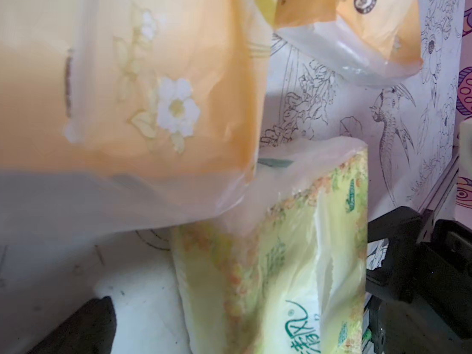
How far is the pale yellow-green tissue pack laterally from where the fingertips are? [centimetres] 0.6 centimeters right.
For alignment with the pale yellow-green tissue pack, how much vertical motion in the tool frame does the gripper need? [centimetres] 1.6 centimeters up.
